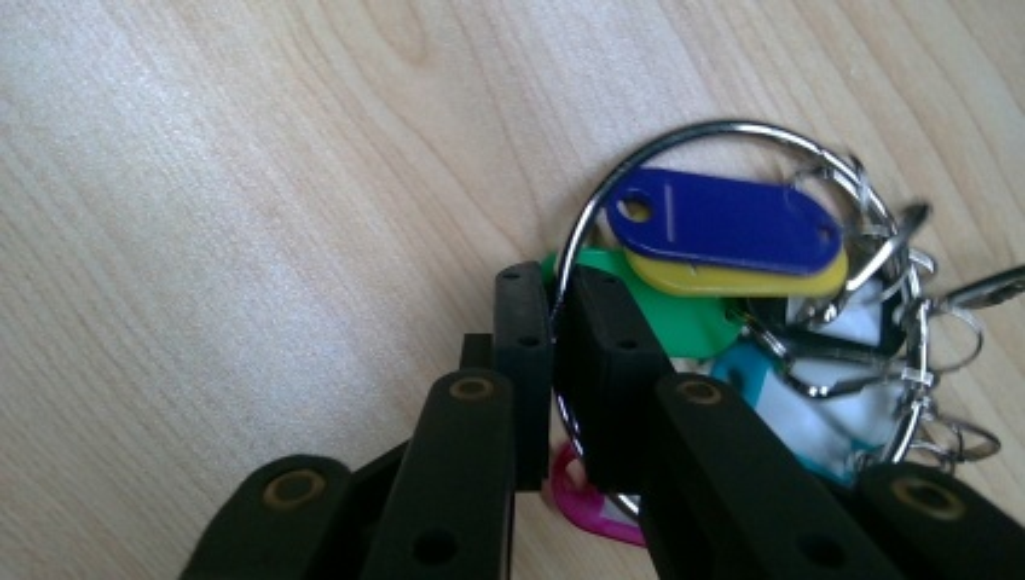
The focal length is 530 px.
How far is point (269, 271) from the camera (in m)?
0.103
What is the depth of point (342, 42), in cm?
9.9
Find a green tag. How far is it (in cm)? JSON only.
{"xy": [695, 332], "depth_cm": 11.4}
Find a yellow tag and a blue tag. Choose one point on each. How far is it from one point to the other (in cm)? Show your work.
Yellow tag: at (680, 279), depth ≈ 10.3 cm
Blue tag: at (692, 218), depth ≈ 10.4 cm
Offset across the image ≈ 1.2 cm
Depth offset = 10.4 − 10.3 = 0.1 cm
Distance = √(offset across the image² + depth offset²) = √(1.2² + 0.1²) = 1.2 cm
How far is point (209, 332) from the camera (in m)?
0.103
